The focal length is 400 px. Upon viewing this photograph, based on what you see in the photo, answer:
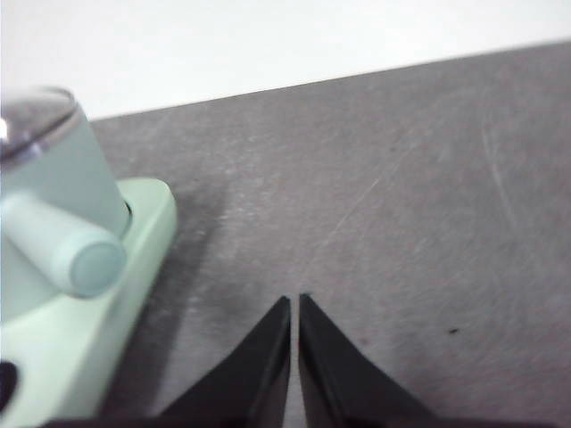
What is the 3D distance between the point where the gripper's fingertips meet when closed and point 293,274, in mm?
184

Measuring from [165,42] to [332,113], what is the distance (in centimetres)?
32.0

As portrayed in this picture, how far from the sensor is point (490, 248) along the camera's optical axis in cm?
28.9

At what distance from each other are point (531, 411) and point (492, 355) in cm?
3.3

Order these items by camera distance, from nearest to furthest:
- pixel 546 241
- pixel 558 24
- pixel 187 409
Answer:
pixel 187 409, pixel 546 241, pixel 558 24

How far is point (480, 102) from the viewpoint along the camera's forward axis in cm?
49.2

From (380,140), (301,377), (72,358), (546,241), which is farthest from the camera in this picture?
(380,140)

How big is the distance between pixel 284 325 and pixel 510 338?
185mm

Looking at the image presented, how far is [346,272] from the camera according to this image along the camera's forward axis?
11.70 inches

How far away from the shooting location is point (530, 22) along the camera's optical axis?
2.076 ft

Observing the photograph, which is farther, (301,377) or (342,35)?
(342,35)

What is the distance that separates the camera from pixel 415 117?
49.3 centimetres

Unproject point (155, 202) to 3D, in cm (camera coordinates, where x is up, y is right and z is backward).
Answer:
(0.8, -11.0, -32.3)

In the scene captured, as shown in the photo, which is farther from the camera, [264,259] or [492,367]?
[264,259]

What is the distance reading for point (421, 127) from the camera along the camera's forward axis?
0.47m

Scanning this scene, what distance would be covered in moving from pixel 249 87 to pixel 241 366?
671mm

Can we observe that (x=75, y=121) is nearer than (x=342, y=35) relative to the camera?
Yes

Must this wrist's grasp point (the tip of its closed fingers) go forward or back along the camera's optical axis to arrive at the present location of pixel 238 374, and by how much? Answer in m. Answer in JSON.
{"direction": "back", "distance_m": 0.045}

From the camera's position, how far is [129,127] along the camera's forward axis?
2.196ft

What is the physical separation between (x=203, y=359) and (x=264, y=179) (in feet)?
0.73

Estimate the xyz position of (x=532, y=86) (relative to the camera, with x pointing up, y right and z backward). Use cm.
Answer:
(15.6, 29.7, -50.1)

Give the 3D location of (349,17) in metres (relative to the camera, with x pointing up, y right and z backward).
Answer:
(0.308, 0.089, -0.636)

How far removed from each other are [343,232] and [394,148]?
15.0 cm

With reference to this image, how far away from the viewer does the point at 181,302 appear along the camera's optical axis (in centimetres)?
30.4

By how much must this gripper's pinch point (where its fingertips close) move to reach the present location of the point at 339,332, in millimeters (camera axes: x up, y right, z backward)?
(1, 10, 26)

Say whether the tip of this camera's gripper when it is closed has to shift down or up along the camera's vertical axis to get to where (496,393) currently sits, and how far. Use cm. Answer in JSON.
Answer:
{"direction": "down", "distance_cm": 6.3}

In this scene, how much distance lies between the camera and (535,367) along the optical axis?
213 millimetres
